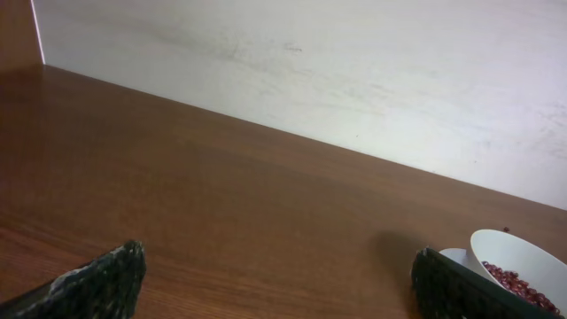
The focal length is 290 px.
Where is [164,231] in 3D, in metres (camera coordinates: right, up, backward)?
(-0.131, -0.078, -0.312)

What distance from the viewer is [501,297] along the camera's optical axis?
2.44 inches

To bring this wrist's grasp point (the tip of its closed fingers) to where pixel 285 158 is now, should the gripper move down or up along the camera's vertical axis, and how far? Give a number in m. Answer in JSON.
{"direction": "up", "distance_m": 0.038}

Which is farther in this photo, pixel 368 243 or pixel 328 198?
pixel 328 198

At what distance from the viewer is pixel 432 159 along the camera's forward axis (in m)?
0.63

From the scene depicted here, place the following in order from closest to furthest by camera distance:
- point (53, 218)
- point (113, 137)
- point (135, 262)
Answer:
point (135, 262) → point (53, 218) → point (113, 137)

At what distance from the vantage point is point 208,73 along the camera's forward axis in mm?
598

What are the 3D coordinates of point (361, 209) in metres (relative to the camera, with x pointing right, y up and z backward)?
(0.118, -0.076, -0.444)

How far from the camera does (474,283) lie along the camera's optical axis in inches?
2.67

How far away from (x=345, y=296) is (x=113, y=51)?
636mm

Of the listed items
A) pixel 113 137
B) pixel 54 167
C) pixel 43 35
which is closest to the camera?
pixel 54 167

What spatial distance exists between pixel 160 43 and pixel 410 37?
488 mm

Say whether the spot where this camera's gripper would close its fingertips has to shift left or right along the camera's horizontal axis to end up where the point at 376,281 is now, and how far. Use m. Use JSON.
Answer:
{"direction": "right", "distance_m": 0.106}

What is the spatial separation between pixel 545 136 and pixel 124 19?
88.4 centimetres

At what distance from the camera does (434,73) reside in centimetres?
55.2

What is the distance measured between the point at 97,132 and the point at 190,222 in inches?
9.50

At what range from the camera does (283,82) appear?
23.28 inches

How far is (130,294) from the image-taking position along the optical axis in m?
0.09

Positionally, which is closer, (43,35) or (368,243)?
(368,243)

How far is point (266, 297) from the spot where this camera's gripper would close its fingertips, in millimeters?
205

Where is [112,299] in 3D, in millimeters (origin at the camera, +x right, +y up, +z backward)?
(-48, -39, -80)

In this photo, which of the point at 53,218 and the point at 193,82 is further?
the point at 193,82

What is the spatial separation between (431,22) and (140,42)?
22.25 inches

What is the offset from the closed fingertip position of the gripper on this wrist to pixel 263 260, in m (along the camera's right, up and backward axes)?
(-0.022, -0.075, -0.215)

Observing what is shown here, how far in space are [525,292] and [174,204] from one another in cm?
37.1

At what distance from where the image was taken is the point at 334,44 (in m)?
0.55

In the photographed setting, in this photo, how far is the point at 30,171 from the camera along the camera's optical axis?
1.106ft
